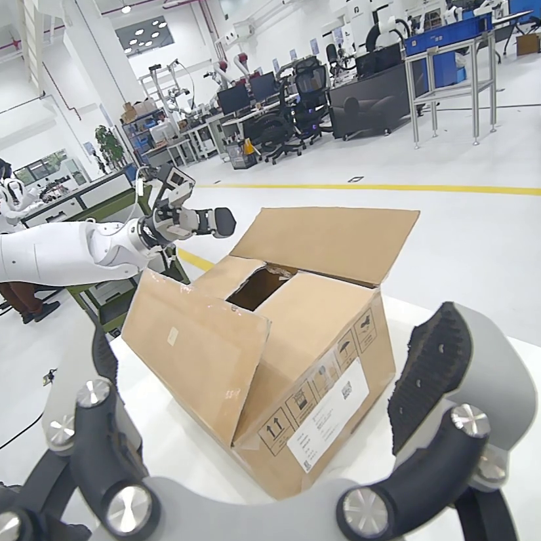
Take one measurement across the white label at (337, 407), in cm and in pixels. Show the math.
Actual span ≈ 12.5 cm
Endpoints: (296, 459), (364, 374)
Span in pixels = √((364 - 296)² + (459 - 374)²) = 109 px
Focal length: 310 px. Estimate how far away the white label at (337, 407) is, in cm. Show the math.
Distance from the camera = focal length × actual span / span in pixels = 310 × 12.5 / 109 = 35.6 cm
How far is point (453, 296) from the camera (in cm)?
137.2
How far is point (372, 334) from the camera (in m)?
0.363
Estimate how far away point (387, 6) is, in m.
3.695
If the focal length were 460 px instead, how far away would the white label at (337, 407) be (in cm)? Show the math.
Distance from the camera = focal length × actual span / span in pixels = 460 × 12.5 / 109 = 52.8 cm
